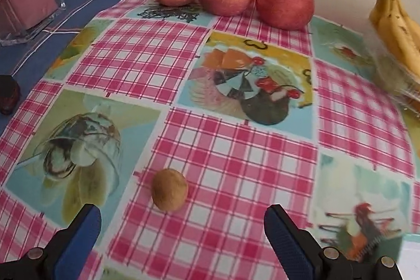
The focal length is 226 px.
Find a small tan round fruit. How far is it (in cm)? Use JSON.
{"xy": [169, 189], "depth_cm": 13.2}
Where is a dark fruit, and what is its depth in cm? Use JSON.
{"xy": [9, 102], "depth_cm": 19.4}
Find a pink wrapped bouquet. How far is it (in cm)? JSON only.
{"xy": [24, 3], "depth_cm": 23.4}
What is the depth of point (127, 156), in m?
0.167
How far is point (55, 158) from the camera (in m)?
0.170
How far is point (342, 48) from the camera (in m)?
0.225
